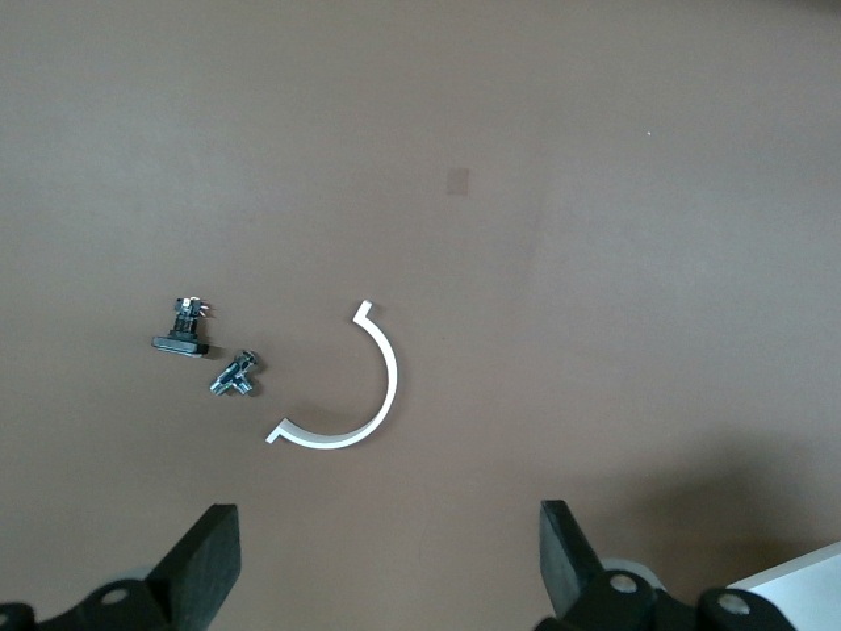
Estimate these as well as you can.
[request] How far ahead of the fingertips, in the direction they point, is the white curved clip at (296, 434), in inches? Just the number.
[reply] 16
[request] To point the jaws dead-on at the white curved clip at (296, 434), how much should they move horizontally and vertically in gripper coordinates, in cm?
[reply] 14 to the left and 10 down
